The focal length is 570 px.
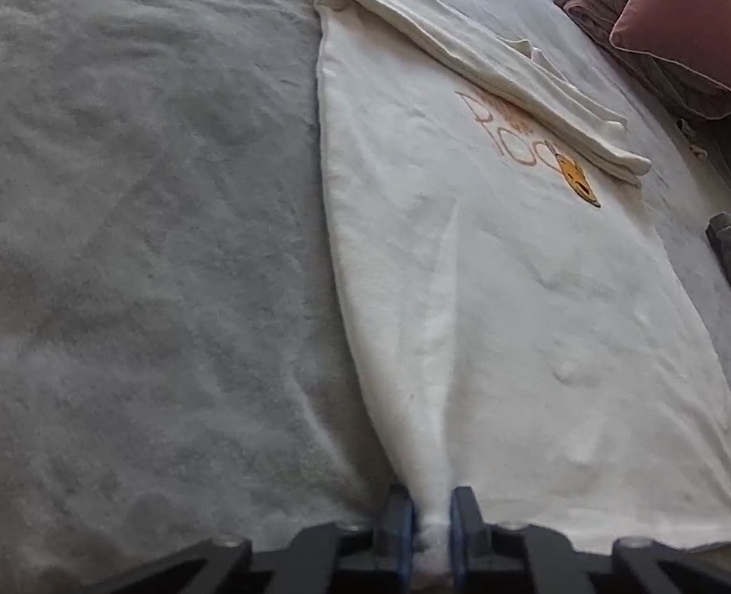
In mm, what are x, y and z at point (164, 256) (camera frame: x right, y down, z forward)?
(-60, -13, 162)

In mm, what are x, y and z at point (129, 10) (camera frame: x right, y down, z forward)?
(-106, -128, 212)

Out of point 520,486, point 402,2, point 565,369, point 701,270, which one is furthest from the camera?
point 701,270

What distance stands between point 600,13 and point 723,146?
43.6cm

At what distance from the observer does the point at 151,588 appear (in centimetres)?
7.6

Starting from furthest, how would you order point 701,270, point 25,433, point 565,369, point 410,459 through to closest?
1. point 701,270
2. point 565,369
3. point 410,459
4. point 25,433

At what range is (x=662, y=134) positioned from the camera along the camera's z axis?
0.811 m

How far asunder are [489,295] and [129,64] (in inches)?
7.16

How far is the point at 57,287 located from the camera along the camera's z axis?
0.135 m

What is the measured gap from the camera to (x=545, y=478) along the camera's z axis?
0.200 m

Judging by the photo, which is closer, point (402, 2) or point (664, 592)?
point (664, 592)

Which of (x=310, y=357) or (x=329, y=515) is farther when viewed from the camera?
(x=310, y=357)

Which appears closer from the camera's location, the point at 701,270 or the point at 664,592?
the point at 664,592

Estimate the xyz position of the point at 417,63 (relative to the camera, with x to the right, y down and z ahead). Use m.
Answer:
(0.030, -0.153, 0.346)

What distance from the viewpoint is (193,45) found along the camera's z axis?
0.224m

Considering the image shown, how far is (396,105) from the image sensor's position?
0.293 m

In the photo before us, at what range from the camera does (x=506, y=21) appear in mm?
595

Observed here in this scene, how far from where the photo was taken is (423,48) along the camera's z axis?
0.365 metres

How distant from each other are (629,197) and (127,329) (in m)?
0.466

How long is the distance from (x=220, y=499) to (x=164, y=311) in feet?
0.179

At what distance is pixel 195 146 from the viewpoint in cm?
19.4

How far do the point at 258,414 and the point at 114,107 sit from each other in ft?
0.396

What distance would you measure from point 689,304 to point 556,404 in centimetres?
27.3
